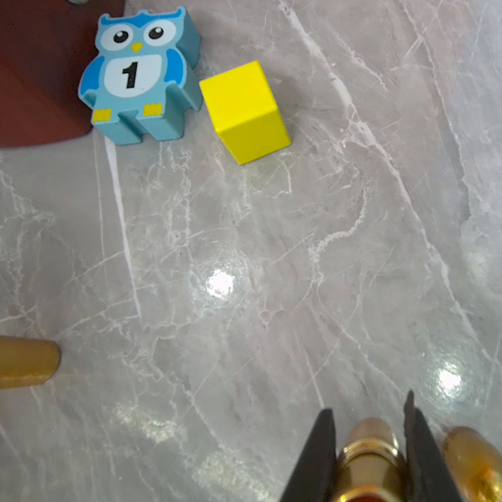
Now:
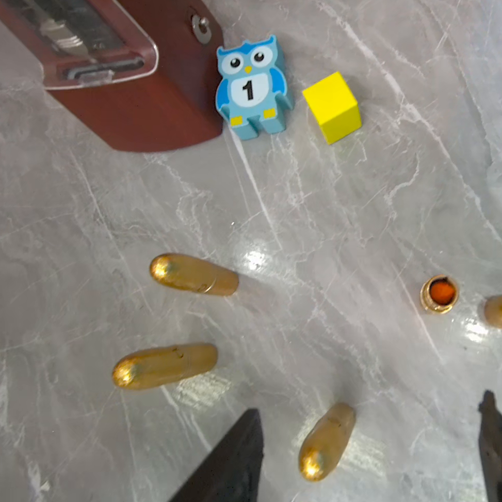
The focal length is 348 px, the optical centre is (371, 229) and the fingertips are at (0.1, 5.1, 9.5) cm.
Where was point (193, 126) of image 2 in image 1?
[38, 114]
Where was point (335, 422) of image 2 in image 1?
out of view
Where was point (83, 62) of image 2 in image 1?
out of view
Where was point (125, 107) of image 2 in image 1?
out of view
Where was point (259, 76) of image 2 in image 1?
[149, 58]
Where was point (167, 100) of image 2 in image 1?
out of view
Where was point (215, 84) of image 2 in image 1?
[85, 62]
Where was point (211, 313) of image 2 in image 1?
[1, 413]
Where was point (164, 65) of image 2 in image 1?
out of view
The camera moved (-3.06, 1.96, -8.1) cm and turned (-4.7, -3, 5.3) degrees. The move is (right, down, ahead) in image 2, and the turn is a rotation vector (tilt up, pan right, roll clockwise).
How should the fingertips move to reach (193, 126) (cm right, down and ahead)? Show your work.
In image 1: (38, 114)
Lens distortion: small
Without the rotation = (38, 114) rotated by (4.7, 3, -5.3) degrees = (53, 118)
Disparity in x = 53 - 193 = -140 px
Pixels from centre = 53 - 371 = -318 px
Depth = (focal length * move right - pixels from centre * move ahead) / disparity = (348 * (-3.06) - (-318) * (-8.1)) / (-140) = (-1064.88 - 2575.8) / (-140) = -3640.68 / (-140) = 26.0 cm
Right of the camera: about -13.3 cm
Down from the camera: about -7.2 cm
From the fingertips = (right, down, depth) - fingertips = (-13.3, -7.2, 26.0) - (0.1, 5.1, 9.5) = (-13.4, -12.3, 16.5) cm
Between the fingers? no
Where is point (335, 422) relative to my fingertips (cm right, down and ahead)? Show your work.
In image 1: out of view, so can't triangulate
Depth by eye: about 18.6 cm
Right of the camera: about -1.9 cm
Down from the camera: about 9.6 cm
From the fingertips = (right, down, depth) - fingertips = (-1.9, 9.6, 18.6) - (0.1, 5.1, 9.5) = (-2.0, 4.5, 9.1) cm
Between the fingers? no
